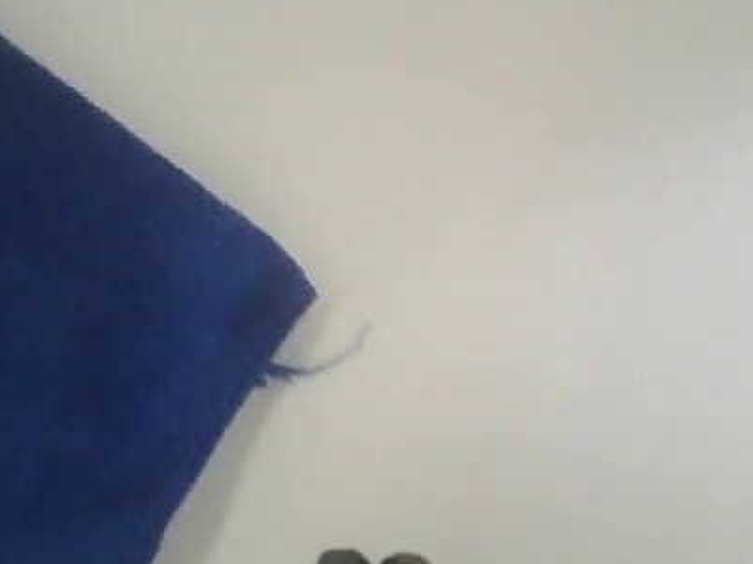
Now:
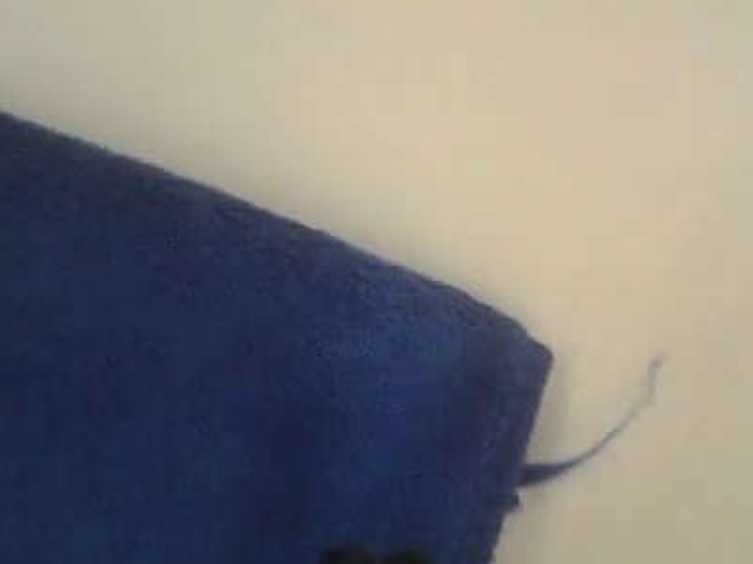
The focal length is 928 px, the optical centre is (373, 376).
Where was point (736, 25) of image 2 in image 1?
[447, 96]
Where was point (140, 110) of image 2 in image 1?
[96, 41]
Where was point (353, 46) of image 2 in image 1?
[233, 43]
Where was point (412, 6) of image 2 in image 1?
[270, 32]
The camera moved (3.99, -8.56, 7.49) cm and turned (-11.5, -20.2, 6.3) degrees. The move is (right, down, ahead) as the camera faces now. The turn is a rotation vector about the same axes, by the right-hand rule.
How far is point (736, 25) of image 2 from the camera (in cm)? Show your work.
In image 1: (447, 96)
Lens distortion: small
Without the rotation = (447, 96) rotated by (11.5, 20.2, -6.3) degrees = (775, -193)
Parallax in y = -193 - 25 = -218 px
Pixels from centre = -193 - 376 = -569 px
Depth = (focal length × move down - pixels from centre × move ahead) / parallax = (928 × (-8.56) - (-569) × 7.49) / (-218) = (-7943.68 - (-4261.81)) / (-218) = -3681.87 / (-218) = 16.9 cm
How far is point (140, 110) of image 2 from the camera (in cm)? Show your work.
In image 1: (96, 41)
Lens distortion: small
Without the rotation = (96, 41) rotated by (11.5, 20.2, -6.3) degrees = (375, -150)
Parallax in y = -150 - 110 = -260 px
Pixels from centre = -150 - 376 = -526 px
Depth = (focal length × move down - pixels from centre × move ahead) / parallax = (928 × (-8.56) - (-526) × 7.49) / (-260) = (-7943.68 - (-3939.74)) / (-260) = -4003.94 / (-260) = 15.4 cm
